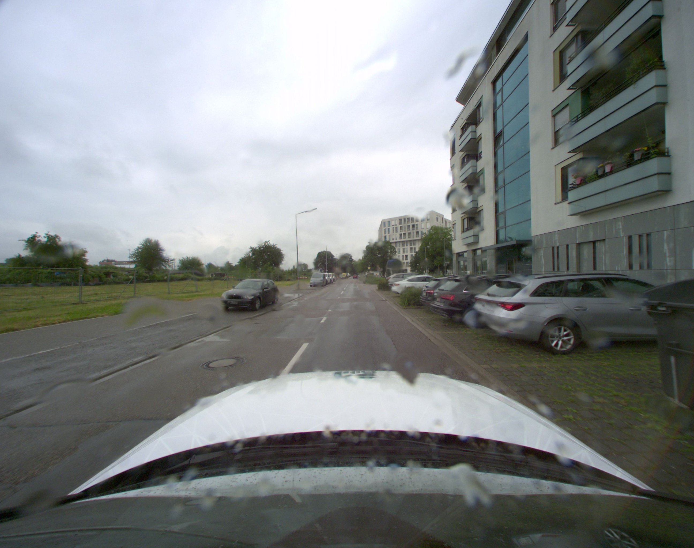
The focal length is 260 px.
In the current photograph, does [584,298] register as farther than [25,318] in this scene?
No

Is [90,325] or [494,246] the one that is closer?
[90,325]

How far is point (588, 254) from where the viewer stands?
37.1 ft

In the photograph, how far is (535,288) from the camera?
5.06 meters

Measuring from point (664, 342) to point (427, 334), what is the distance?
4.44m

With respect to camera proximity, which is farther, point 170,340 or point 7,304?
point 7,304

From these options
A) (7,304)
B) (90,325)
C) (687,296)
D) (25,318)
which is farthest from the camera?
(7,304)

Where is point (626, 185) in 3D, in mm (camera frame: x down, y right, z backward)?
(-3031, 9653, -9124)

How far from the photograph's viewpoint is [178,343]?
6156 mm

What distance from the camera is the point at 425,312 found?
10190 mm

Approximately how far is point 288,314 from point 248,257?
75.4 meters

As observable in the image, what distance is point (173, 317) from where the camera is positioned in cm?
922

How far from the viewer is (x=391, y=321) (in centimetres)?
837

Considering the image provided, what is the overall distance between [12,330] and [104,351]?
14.5 feet

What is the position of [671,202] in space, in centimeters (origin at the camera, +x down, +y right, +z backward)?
(-217, 1007, -818)

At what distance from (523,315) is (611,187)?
891cm

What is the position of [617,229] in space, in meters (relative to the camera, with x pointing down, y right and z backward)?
(-1.62, 10.16, -9.94)

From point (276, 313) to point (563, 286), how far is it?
934cm

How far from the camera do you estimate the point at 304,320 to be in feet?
29.0

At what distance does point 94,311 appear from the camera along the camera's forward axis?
421 inches

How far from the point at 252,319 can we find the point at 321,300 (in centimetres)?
604

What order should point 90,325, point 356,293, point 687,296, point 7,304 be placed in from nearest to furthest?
point 687,296, point 90,325, point 7,304, point 356,293

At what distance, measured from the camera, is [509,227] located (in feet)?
57.0
